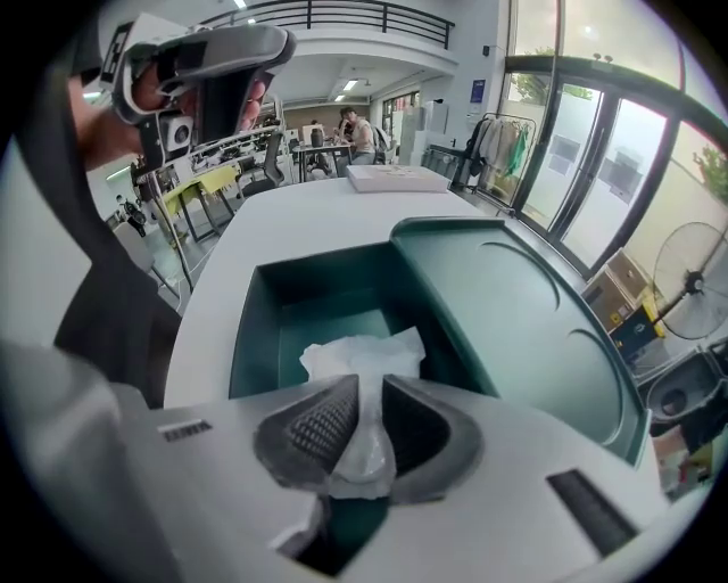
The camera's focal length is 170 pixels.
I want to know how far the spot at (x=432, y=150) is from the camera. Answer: 111.4 inches.
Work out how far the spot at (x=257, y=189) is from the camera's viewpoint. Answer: 62.1 inches.
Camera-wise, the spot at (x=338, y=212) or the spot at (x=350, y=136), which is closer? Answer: The spot at (x=338, y=212).
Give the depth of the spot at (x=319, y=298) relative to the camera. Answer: 7.9 inches.
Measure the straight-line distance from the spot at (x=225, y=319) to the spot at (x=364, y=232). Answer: 9.2 inches.
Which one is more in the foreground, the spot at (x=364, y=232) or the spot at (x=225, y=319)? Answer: The spot at (x=225, y=319).
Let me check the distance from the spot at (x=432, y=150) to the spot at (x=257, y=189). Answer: 129.6 inches.
